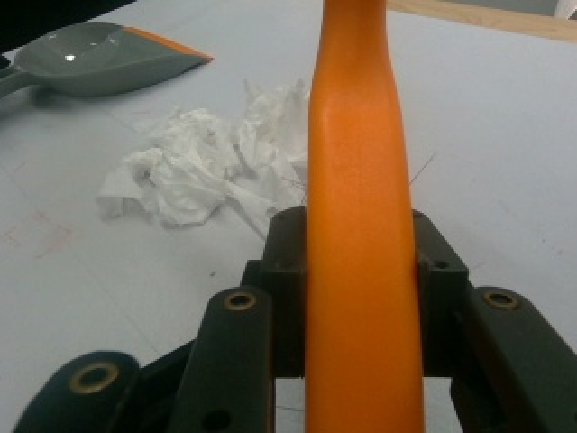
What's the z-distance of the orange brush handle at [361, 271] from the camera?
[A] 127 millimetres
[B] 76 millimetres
[B] 76 millimetres
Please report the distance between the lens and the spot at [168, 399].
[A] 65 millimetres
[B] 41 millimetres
[A] 65 millimetres
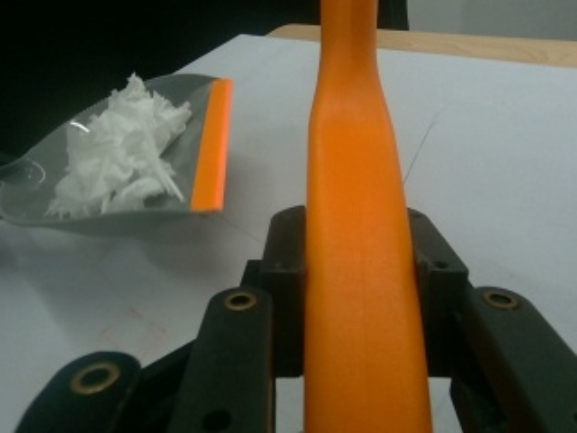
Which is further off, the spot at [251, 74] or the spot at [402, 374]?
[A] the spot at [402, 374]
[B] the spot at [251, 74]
[B] the spot at [251, 74]
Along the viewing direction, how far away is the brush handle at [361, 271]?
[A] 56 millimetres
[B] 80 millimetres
[B] 80 millimetres
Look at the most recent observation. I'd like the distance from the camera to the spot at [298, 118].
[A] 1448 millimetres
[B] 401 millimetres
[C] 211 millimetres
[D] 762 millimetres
[B] 401 millimetres
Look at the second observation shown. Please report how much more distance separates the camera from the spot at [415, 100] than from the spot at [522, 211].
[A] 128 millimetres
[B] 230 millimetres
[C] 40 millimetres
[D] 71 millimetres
[A] 128 millimetres
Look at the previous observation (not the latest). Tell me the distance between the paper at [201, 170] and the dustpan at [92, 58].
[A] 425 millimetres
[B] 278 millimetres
[B] 278 millimetres
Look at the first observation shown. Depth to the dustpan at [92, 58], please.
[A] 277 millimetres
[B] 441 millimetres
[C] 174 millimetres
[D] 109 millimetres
[B] 441 millimetres
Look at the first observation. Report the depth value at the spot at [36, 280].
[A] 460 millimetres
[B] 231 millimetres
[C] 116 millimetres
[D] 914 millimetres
[B] 231 millimetres
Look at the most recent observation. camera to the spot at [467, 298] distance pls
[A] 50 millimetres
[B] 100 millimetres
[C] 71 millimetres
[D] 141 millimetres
[C] 71 millimetres
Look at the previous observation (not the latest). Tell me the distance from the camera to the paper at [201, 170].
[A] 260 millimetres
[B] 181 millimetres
[A] 260 millimetres
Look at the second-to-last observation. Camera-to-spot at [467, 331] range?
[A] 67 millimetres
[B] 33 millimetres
[A] 67 millimetres
